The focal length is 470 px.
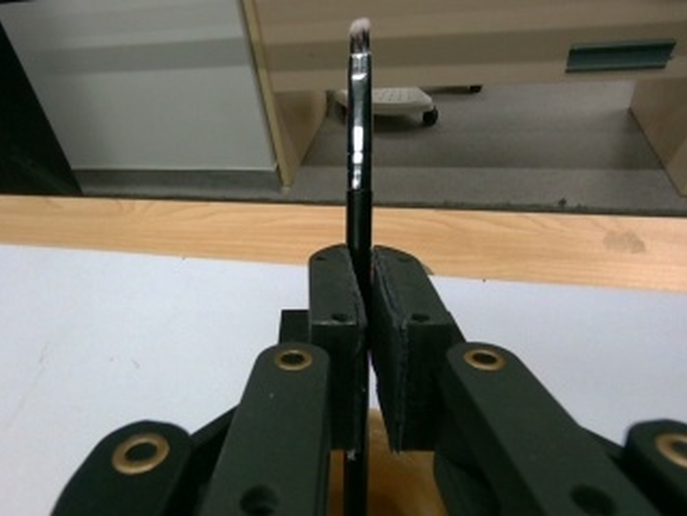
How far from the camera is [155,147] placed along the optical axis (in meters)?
1.510

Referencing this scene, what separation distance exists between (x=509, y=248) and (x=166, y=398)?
0.239 meters

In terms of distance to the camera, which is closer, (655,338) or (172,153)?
(655,338)

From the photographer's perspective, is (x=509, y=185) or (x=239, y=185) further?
(x=239, y=185)

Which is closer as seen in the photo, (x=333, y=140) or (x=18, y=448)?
(x=18, y=448)

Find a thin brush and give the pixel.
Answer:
(359,130)

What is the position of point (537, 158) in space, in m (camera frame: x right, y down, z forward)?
(0.630, -0.325, 1.546)

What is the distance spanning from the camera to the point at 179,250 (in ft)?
1.190

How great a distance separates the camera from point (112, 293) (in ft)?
0.997

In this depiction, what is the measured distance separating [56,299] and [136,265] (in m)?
0.055

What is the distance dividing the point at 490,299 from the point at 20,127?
57.53 inches

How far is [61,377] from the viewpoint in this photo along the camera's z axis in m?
0.254

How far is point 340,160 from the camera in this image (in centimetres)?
166.0

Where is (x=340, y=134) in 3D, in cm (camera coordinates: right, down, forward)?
(-1.4, -48.0, 181.5)

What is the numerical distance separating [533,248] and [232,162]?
1311mm

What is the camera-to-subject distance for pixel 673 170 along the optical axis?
1.384m

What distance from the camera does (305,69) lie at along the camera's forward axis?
130.2cm

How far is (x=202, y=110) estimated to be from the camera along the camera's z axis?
139.9 centimetres
